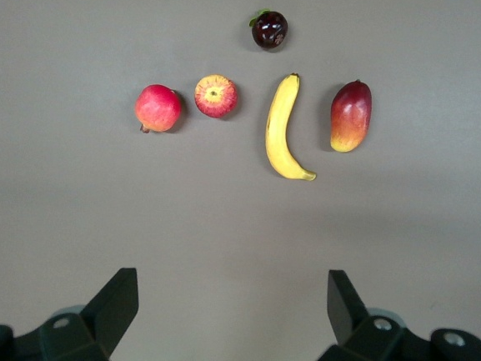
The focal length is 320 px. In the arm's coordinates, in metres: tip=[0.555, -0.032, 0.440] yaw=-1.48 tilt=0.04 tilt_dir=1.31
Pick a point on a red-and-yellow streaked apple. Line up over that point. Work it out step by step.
Red-and-yellow streaked apple: pixel (216, 96)
Where the gripper would land: (257, 180)
Offset right in the image ≈ -0.063 m
Offset up in the image ≈ 0.148 m
Image right, in the arm's axes = (cos(yaw), sin(yaw)) = (cos(-1.48), sin(-1.48)) = (0.091, -0.996)
Image up, in the arm's axes = (-sin(yaw), cos(yaw)) = (0.996, 0.091)
Move = offset right × image right + offset up × image up = -0.063 × (0.091, -0.996) + 0.148 × (0.996, 0.091) = (0.142, 0.076) m
New position = tip + move = (0.555, -0.032) + (0.142, 0.076) = (0.697, 0.044) m
Distance to move = √(0.142² + 0.076²) = 0.161 m
Lined up before moving (within 0.02 m)? 0.161 ≥ 0.02, so no
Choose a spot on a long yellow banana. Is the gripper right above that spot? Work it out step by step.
Long yellow banana: pixel (281, 127)
Where the gripper would land: (257, 180)
Offset right in the image ≈ 0.044 m
Offset up in the image ≈ 0.095 m
Image right, in the arm's axes = (cos(yaw), sin(yaw)) = (cos(-1.48), sin(-1.48)) = (0.091, -0.996)
Image up, in the arm's axes = (-sin(yaw), cos(yaw)) = (0.996, 0.091)
Move = offset right × image right + offset up × image up = 0.044 × (0.091, -0.996) + 0.095 × (0.996, 0.091) = (0.099, -0.035) m
New position = tip + move = (0.555, -0.032) + (0.099, -0.035) = (0.654, -0.067) m
Distance to move = √(0.099² + (-0.035)²) = 0.105 m
Lined up (within 0.02 m)? 0.105 ≥ 0.02, so no
